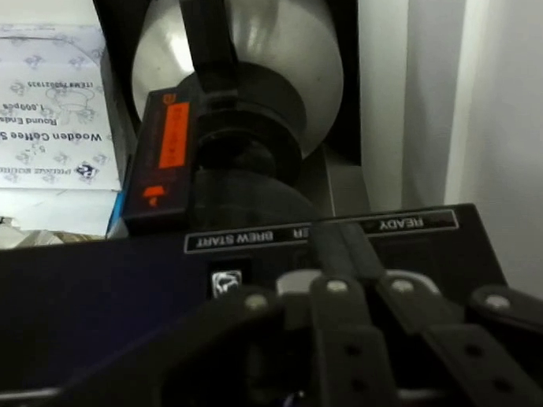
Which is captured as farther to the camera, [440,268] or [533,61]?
[533,61]

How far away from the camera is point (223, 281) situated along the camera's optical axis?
0.621ft

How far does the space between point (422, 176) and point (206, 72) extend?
262 millimetres

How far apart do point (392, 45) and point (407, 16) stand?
0.028 m

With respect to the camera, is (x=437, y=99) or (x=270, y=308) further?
(x=437, y=99)

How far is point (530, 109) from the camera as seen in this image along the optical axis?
31.4cm

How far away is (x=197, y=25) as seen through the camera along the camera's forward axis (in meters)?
0.334

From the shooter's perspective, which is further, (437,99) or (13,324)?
(437,99)

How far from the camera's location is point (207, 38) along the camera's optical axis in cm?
33.9

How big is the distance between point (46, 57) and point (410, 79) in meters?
0.318

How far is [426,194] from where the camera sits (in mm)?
535

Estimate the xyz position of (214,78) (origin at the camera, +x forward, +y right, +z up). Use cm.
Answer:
(35.7, -3.6, 7.8)

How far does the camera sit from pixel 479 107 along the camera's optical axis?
38.5cm

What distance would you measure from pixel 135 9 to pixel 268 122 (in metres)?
0.198

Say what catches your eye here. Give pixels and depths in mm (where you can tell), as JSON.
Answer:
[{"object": "small switch", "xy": [226, 282]}, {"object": "label strip", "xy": [241, 236], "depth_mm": 203}, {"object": "steel carafe", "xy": [271, 24], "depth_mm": 409}, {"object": "coffee stirrer box", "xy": [35, 110], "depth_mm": 487}]

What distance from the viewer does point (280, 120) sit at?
14.58 inches

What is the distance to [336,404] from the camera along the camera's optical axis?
0.280ft

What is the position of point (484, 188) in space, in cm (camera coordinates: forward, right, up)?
(40.4, 14.4, 1.0)
